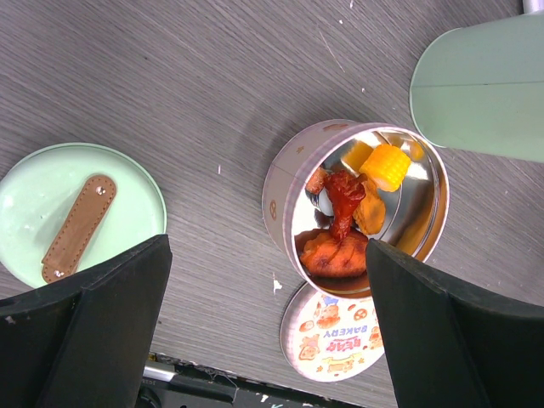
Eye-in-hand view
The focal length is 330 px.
Q1. Need to know if pixel (64, 29) is further from the camera than pixel (336, 311). Answer yes or no.
A1. no

Q2. Pixel (285, 279) — depth? I need it in centimetres.
A2. ~30.7 cm

Q3. I wonder if pixel (506, 315) is further away from the camera than pixel (59, 100). Answer yes or no.
A3. no

Q4. Taking pixel (138, 348) as the closer one, how much farther is pixel (185, 384)? I need it in centimetres.
A4. ~19.3 cm

Q5. How far off is pixel (64, 29) from pixel (59, 100)? I need it in centimetres.
A5. ~4.3 cm

